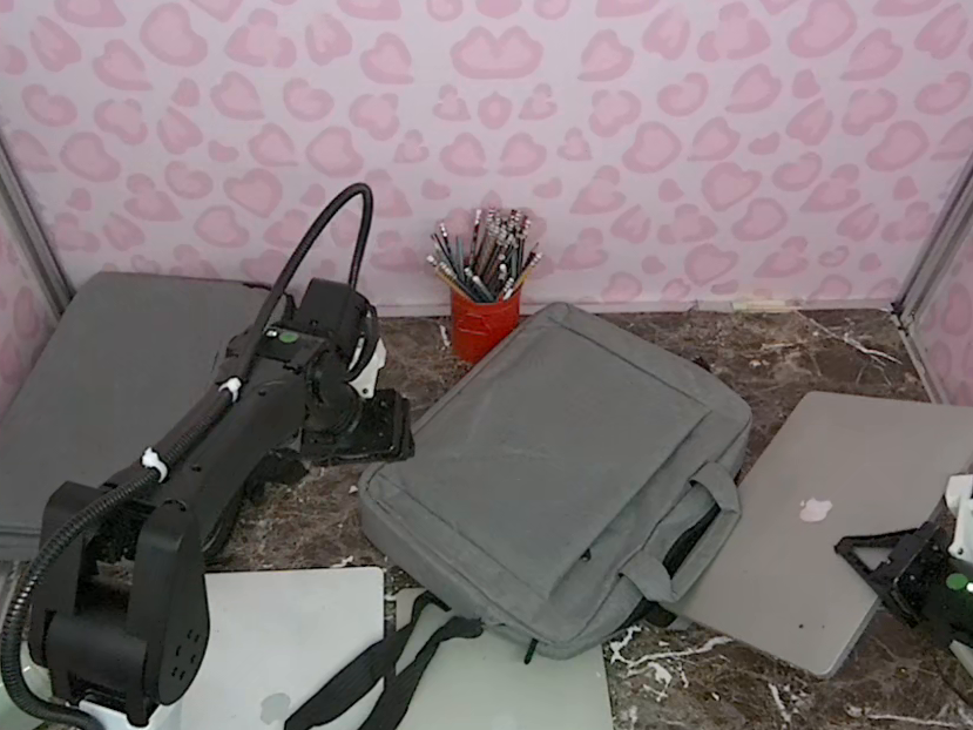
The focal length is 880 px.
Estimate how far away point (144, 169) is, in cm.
109.1
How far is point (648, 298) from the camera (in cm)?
126.6
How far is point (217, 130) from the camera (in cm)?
106.1
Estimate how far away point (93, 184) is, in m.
1.113
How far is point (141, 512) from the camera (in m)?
0.535
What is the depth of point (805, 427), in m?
0.989
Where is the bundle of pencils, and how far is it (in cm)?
(487, 265), 111.3 cm
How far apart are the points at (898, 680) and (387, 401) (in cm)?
59.2
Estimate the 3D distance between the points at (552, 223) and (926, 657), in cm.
66.4
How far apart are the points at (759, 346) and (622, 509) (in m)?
0.379
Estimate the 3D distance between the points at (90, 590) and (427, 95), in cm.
69.6
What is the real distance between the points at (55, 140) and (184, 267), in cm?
23.2
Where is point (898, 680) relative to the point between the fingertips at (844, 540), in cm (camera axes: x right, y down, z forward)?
9.3, 15.7, 8.3
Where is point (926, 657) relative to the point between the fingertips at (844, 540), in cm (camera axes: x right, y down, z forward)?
12.8, 13.8, 9.4
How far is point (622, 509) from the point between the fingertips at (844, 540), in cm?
22.6
